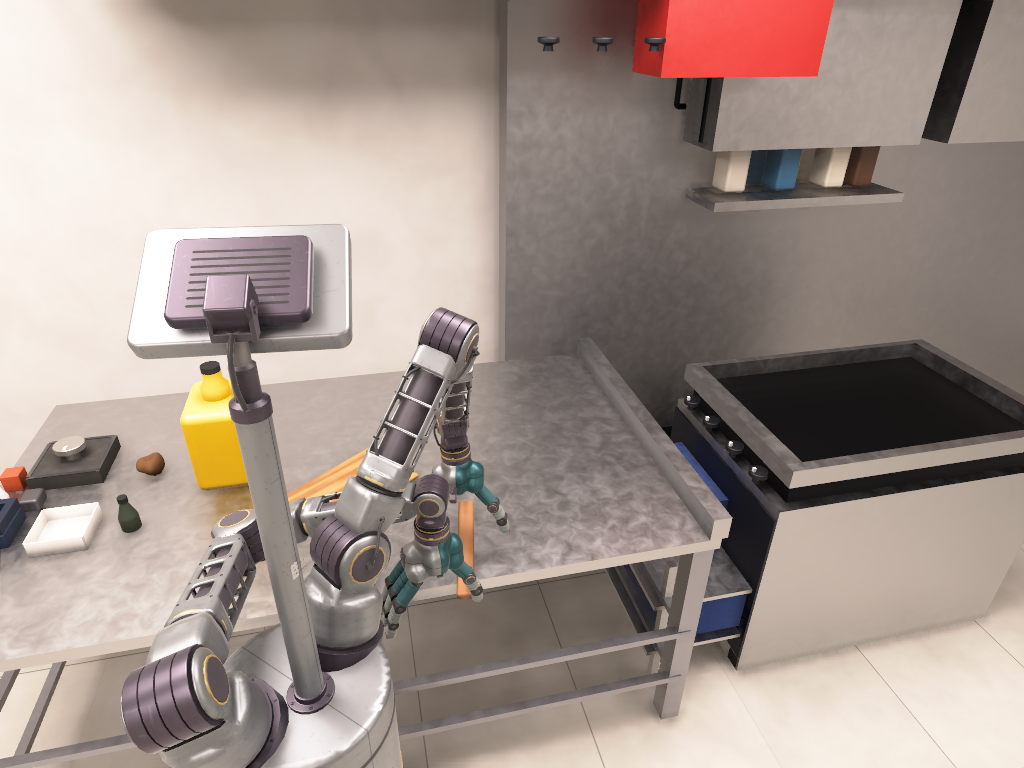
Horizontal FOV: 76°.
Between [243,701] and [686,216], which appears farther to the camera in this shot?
[686,216]

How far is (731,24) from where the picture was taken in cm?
218.0

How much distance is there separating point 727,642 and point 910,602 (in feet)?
2.519

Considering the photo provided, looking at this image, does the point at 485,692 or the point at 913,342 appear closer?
the point at 485,692

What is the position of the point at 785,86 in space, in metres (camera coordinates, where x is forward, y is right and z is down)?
(2.625, 1.091, -1.186)

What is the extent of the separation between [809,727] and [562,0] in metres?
2.891

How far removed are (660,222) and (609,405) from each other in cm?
96.7

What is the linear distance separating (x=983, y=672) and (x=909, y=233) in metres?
2.112

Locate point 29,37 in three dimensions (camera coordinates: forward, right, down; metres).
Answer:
(2.354, -1.725, -1.239)

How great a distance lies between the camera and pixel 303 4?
249.7cm

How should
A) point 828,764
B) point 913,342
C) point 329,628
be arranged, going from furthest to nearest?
point 913,342
point 828,764
point 329,628

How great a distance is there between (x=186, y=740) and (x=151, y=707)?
0.358 feet

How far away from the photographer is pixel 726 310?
340.9 centimetres

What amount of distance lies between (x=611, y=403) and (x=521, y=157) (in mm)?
1105

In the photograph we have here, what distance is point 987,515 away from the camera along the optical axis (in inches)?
99.34

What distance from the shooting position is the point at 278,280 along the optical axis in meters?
0.938

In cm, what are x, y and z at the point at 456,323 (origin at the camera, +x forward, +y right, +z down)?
(135.5, -11.4, -12.5)

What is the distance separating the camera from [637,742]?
2373 millimetres

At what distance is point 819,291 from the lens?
3490mm

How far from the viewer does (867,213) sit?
332.4 cm

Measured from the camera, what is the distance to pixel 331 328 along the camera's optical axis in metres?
0.931

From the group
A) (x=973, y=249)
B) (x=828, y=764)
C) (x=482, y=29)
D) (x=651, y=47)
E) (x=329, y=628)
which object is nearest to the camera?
(x=329, y=628)

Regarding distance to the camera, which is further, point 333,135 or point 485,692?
point 333,135
